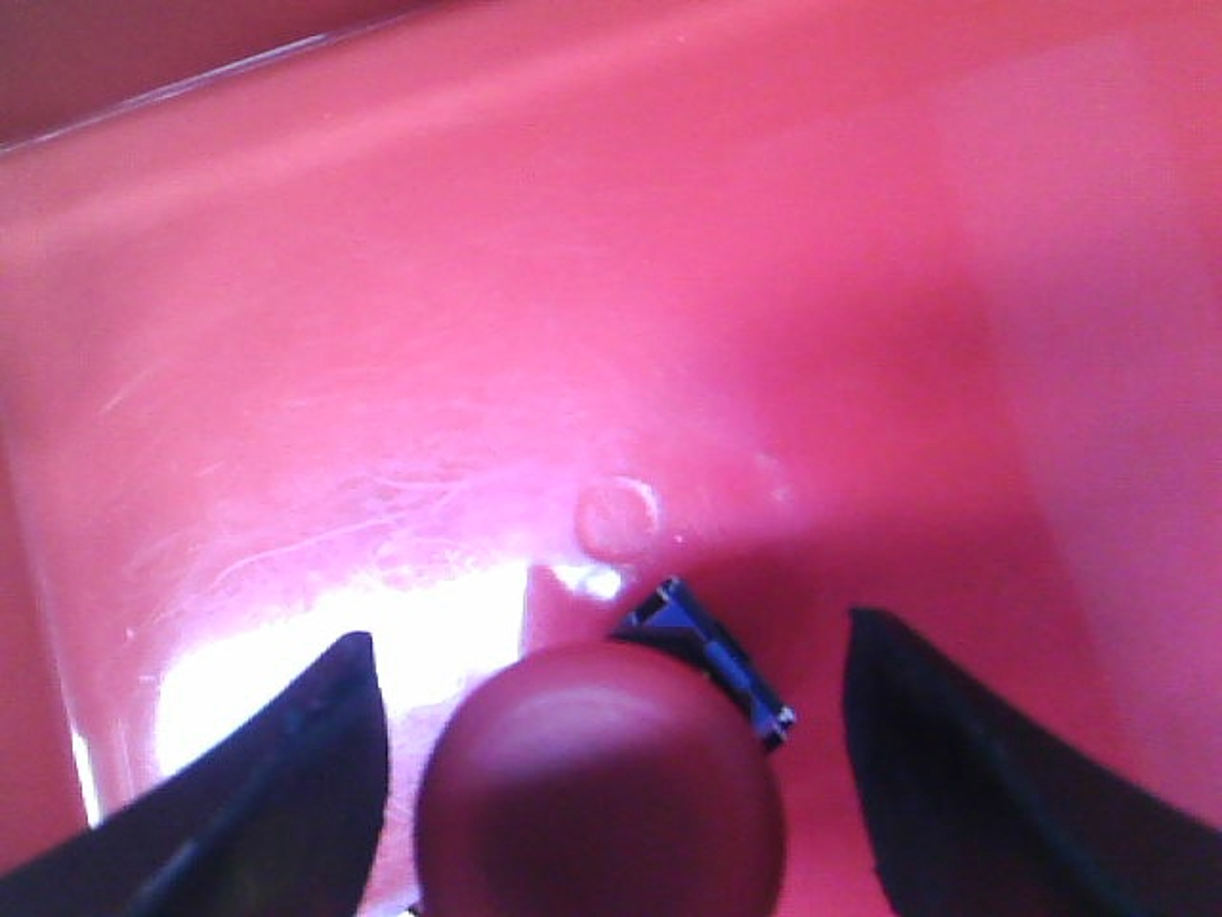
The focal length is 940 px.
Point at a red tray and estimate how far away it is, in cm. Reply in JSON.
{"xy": [575, 287], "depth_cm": 17.8}
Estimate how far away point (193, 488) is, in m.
0.183
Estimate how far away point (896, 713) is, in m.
0.097
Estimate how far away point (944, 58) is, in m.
0.174
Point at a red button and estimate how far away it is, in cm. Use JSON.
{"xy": [602, 774], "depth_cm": 9.2}
